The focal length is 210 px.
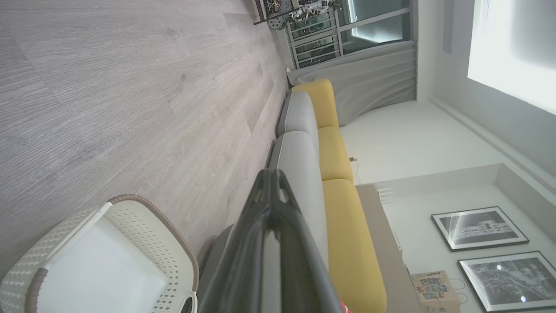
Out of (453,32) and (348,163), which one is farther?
(453,32)

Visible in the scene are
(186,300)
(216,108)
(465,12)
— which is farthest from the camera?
(465,12)

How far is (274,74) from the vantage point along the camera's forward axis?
255.4 centimetres

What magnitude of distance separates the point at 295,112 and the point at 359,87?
5.946 ft

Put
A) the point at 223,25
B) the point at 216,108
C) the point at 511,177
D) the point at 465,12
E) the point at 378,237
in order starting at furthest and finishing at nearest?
1. the point at 465,12
2. the point at 511,177
3. the point at 378,237
4. the point at 223,25
5. the point at 216,108

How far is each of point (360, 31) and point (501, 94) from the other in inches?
81.80

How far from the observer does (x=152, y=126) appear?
2.118 feet

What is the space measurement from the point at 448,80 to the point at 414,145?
4.418ft

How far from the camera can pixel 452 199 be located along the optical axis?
7.172ft

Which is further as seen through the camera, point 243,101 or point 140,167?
point 243,101

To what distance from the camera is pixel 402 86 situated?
135.38 inches

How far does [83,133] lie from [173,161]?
27.4 centimetres

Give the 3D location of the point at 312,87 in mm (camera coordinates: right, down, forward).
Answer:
(487, -841, 2911)

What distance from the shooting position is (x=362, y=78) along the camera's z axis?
134.02 inches

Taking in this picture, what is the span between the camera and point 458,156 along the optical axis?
7.632 feet

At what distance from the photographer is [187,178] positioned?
2.481 feet

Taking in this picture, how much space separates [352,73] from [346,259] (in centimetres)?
287.9

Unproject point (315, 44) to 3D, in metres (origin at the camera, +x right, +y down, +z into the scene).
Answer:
(0.652, -1.745, 3.534)

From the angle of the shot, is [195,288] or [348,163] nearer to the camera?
[195,288]

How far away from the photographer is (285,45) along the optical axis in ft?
11.380

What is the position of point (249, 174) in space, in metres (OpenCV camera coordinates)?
(-0.166, 0.155, 1.290)

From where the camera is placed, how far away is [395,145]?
2.766 metres

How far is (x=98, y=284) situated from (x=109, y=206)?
0.177 metres
